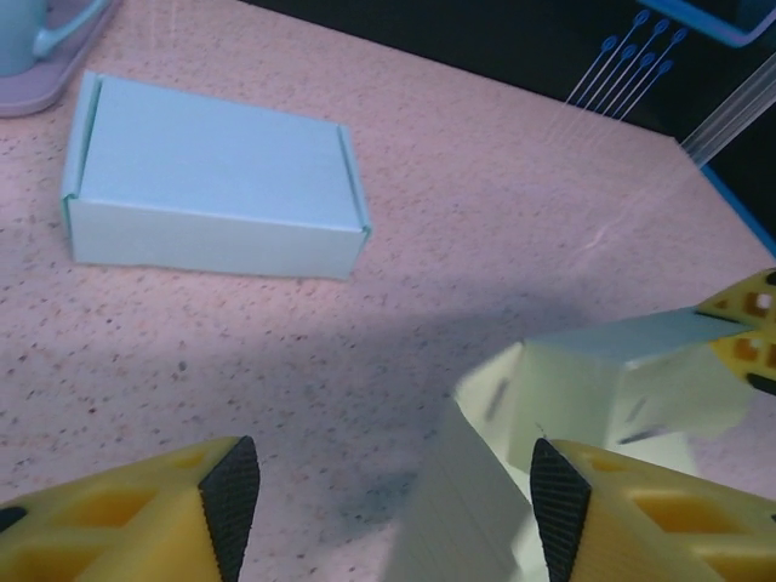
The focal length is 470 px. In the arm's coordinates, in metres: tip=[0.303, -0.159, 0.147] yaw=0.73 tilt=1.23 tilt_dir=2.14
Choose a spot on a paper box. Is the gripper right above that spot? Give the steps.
Paper box: at (628, 387)
Spot straight below the gripper: (257, 580)
Error right in the image ≈ 0.085 m
Error up in the image ≈ 0.041 m
Image right, in the arm's axes = (cos(yaw), sin(yaw)) = (cos(0.73), sin(0.73)) = (0.745, 0.667)
Image up, in the arm's axes = (-sin(yaw), cos(yaw)) = (-0.667, 0.745)
Move = error right × image right + error up × image up = 0.085 × (0.745, 0.667) + 0.041 × (-0.667, 0.745) = (0.036, 0.087) m
Target = tip + move = (0.303, -0.159) + (0.036, 0.087) = (0.339, -0.072) m
Distance to move = √(0.036² + 0.087²) = 0.094 m
Lined up (within 0.02 m)? 0.094 ≥ 0.02, so no
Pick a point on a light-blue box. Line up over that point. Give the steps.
Light-blue box: at (182, 181)
Spot straight below the gripper: (257, 580)
Error right in the image ≈ -0.080 m
Error up in the image ≈ 0.164 m
Image right, in the arm's axes = (cos(yaw), sin(yaw)) = (cos(0.73), sin(0.73)) = (0.745, 0.667)
Image up, in the arm's axes = (-sin(yaw), cos(yaw)) = (-0.667, 0.745)
Move = error right × image right + error up × image up = -0.080 × (0.745, 0.667) + 0.164 × (-0.667, 0.745) = (-0.169, 0.069) m
Target = tip + move = (0.303, -0.159) + (-0.169, 0.069) = (0.134, -0.090) m
Distance to move = √((-0.169)² + 0.069²) = 0.183 m
Lined up to begin with (within 0.02 m)? 0.183 ≥ 0.02, so no
